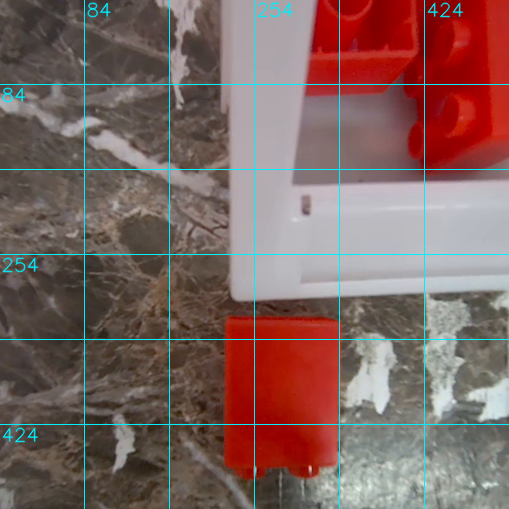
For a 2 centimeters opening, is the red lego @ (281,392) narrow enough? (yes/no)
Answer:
No
